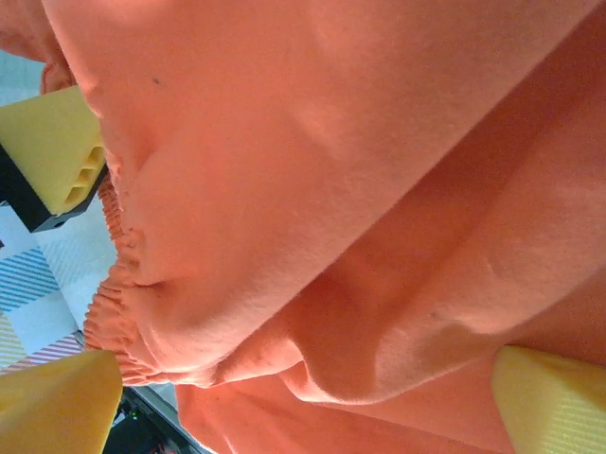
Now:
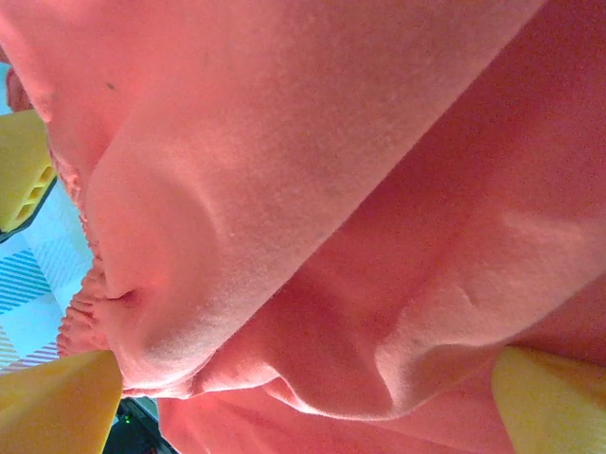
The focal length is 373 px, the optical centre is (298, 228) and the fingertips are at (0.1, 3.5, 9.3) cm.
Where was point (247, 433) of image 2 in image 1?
[265, 422]
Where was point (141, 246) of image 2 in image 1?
[181, 231]
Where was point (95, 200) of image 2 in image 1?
[137, 187]
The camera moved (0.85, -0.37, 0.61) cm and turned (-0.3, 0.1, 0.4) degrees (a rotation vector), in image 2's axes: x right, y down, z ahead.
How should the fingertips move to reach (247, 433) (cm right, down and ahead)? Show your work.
Match in image 1: (265, 422)
Lens distortion: small
Without the rotation = (265, 422) rotated by (0.3, -0.1, -0.4) degrees = (266, 420)
Disparity in x = 266 − 247 = 19 px
Pixels from centre = 266 − 298 = -32 px
Depth = (focal length × move right − pixels from centre × move ahead) ÷ disparity = (373 × 0.85 − (-32) × 0.61) ÷ 19 = (317.05 − (-19.52)) ÷ 19 = 336.57 ÷ 19 = 17.7 cm
Right of the camera ≈ -2.4 cm
Down from the camera ≈ 9.9 cm
Offset = (right, down, depth) − fingertips = (-2.4, 9.9, 17.7) − (0.1, 3.5, 9.3) = (-2.5, 6.4, 8.4) cm
Would the fingertips close on that exact spot? no
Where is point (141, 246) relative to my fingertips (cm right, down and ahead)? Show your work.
Match in image 1: (181, 231)
Lens distortion: small
Without the rotation = (181, 231) rotated by (0.3, -0.1, -0.4) degrees = (180, 230)
Disparity in x = 180 − 141 = 39 px
Pixels from centre = 180 − 298 = -118 px
Depth = (focal length × move right − pixels from centre × move ahead) ÷ disparity = (373 × 0.85 − (-118) × 0.61) ÷ 39 = (317.05 − (-71.98)) ÷ 39 = 389.03 ÷ 39 = 10.0 cm
Right of the camera = (x − centre x) × depth ÷ focal length = (141 − 298) × 10.0 ÷ 373 = -4.2 cm
Down from the camera = (y − centre y) × depth ÷ focal length = (246 − 228) × 10.0 ÷ 373 = 0.5 cm
Offset = (right, down, depth) − fingertips = (-4.2, 0.5, 10.0) − (0.1, 3.5, 9.3) = (-4.3, -3.0, 0.7) cm
Would the fingertips close on that exact spot? no
